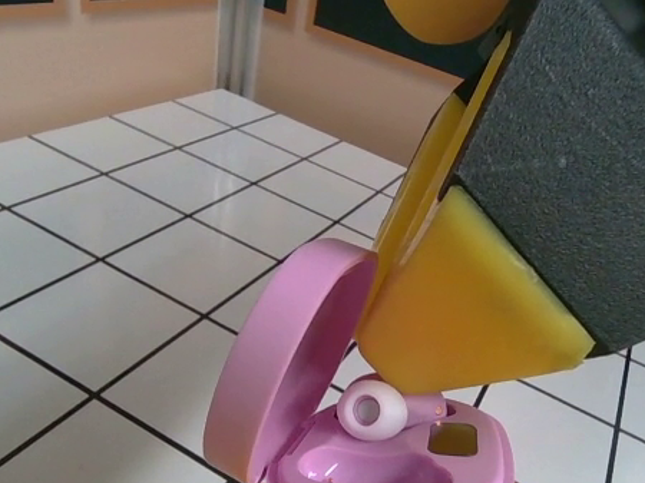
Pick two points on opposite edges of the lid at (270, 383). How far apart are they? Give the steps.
Actual span: about 3.9 cm
Edges: (225, 471), (345, 243)
Apparent span = sqrt((345 - 225)^2 + (471 - 243)^2) = 258 px
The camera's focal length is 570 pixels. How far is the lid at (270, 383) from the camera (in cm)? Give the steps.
Distance = focal length * actual span / apparent span = 570 * 3.9 / 258 = 8.6 cm
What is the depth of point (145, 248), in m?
0.455
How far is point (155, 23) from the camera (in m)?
0.655
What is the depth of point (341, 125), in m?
0.786
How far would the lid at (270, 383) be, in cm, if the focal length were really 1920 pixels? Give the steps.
Distance = focal length * actual span / apparent span = 1920 * 3.9 / 258 = 29.0 cm
